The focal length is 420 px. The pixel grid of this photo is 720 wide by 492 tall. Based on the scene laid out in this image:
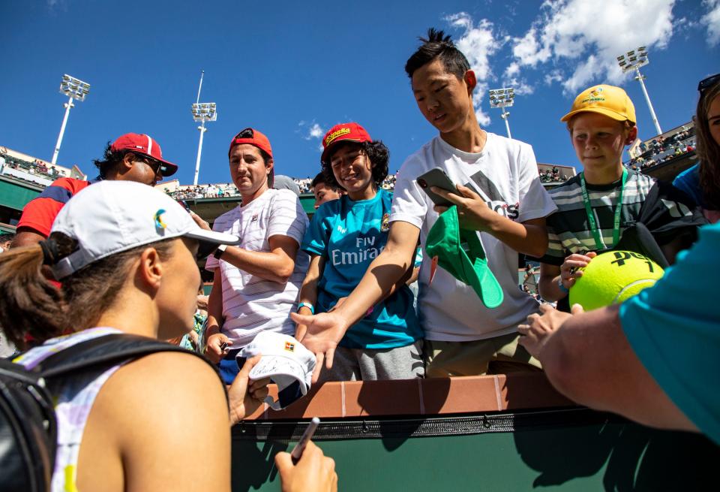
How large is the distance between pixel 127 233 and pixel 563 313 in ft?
4.31

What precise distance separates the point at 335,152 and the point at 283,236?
2.34 feet

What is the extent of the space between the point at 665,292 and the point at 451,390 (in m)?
1.29

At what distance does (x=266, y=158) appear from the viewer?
11.0 feet

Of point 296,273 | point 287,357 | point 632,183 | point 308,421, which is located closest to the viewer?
point 287,357

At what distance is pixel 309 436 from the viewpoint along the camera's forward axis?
1156mm

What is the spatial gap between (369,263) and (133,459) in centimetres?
184

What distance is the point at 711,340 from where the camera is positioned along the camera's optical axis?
63 cm

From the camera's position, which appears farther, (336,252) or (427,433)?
(336,252)

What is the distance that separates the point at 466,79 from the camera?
8.14ft

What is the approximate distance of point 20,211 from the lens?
102ft

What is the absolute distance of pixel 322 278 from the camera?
271 centimetres

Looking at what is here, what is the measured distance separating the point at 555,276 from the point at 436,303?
70 centimetres

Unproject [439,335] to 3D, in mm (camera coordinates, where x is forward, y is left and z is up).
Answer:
(2254, -431, -482)

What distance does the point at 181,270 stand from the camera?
1409 mm

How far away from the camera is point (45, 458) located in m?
0.78

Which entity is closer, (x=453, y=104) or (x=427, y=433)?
(x=427, y=433)

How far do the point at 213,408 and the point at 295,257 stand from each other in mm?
1890

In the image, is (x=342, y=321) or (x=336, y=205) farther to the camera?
(x=336, y=205)

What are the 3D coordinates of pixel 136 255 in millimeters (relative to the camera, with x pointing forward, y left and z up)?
(1278, 684, -28)

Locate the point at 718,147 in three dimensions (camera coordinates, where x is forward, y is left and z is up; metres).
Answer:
(2.17, -1.87, 0.51)

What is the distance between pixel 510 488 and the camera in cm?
171

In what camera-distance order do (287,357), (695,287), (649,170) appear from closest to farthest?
(695,287), (287,357), (649,170)
